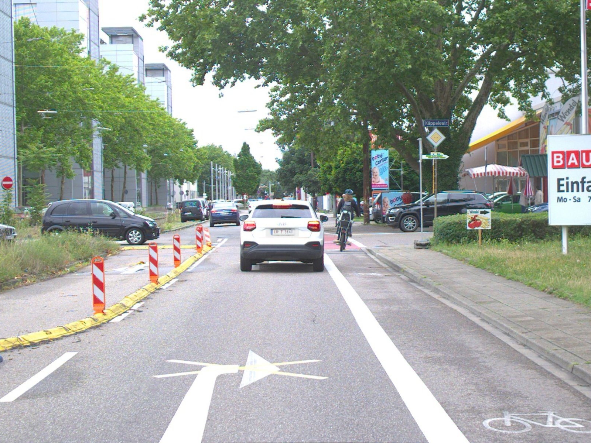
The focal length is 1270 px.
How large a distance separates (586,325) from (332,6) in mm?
34689

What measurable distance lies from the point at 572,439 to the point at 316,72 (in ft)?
158

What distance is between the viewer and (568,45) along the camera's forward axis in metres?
53.5

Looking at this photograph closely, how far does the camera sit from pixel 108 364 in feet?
38.6

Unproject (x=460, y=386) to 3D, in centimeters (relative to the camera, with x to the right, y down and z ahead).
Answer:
(135, 134, 1036)

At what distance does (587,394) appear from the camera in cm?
996

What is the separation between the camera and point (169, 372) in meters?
11.2

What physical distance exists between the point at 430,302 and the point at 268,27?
3431 centimetres

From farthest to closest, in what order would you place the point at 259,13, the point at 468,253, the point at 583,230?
1. the point at 259,13
2. the point at 583,230
3. the point at 468,253

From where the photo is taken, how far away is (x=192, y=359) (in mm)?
11902

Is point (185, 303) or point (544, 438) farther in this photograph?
point (185, 303)

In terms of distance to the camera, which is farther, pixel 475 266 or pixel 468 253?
pixel 468 253

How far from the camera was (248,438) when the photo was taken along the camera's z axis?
26.8ft

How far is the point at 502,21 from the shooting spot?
49064 millimetres

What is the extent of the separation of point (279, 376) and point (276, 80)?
161 ft

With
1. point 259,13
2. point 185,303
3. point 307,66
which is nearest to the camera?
point 185,303

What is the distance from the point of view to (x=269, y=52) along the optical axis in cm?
5423

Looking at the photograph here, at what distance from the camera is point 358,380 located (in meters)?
10.7

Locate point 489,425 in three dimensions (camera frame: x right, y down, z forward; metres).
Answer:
(1.32, 1.37, 8.57)

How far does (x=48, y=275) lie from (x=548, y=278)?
10362 mm

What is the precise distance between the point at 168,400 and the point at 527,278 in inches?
481

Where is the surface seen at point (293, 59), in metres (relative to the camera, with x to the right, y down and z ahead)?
(-0.10, -6.59, 51.74)

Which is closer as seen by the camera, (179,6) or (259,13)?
(259,13)
